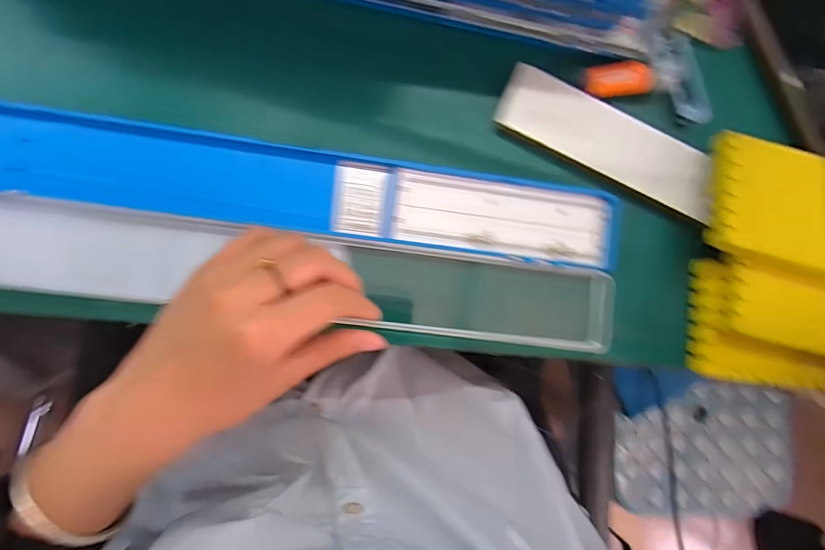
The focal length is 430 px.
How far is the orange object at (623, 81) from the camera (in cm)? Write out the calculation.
Opposite edges: (582, 82), (655, 76)
True span ≈ 5.1 cm
Apparent span = sqrt((655 - 582)^2 + (82 - 76)^2) = 73 px
Depth = focal length * true span / apparent span = 430 * 5.1 / 73 = 30.0 cm
